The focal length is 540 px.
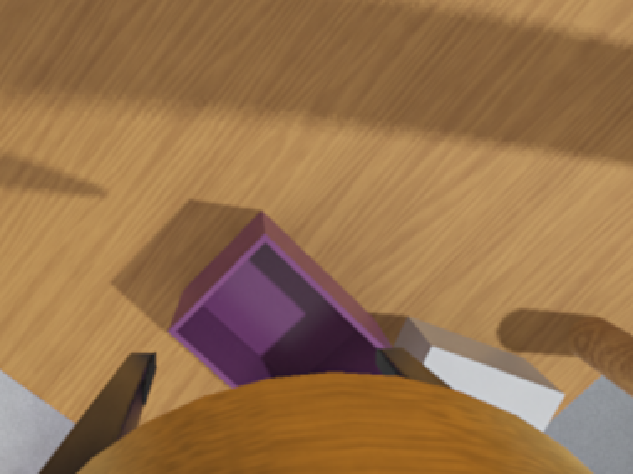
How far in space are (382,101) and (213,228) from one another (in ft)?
0.40

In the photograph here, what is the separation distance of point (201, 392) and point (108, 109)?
188 mm

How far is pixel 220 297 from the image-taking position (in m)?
0.33

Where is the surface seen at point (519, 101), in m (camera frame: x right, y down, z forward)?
(0.113, -0.077, 0.334)

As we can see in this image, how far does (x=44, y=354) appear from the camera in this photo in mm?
331

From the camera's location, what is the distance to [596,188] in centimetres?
35.2

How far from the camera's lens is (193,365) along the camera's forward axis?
0.34 metres

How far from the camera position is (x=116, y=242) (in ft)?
1.05

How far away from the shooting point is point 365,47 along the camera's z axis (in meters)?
0.32

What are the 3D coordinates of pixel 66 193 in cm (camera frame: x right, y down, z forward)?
(-15.2, -2.6, 31.1)

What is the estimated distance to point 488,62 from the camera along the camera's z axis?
327 millimetres

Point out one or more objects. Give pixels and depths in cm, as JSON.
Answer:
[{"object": "bin", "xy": [273, 314], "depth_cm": 34.1}]

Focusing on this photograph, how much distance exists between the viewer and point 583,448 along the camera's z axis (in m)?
1.53
